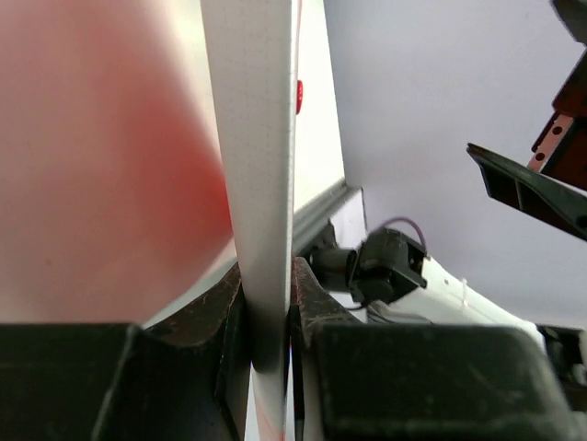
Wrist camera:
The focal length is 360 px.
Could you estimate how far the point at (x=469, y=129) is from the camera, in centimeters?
63.4 cm
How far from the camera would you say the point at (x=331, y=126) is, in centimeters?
59.9 cm
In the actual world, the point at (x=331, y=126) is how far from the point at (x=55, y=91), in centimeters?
45.2 cm
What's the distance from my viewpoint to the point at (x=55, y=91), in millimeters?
201 mm
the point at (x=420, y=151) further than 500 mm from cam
yes
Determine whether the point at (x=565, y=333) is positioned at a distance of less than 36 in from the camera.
yes
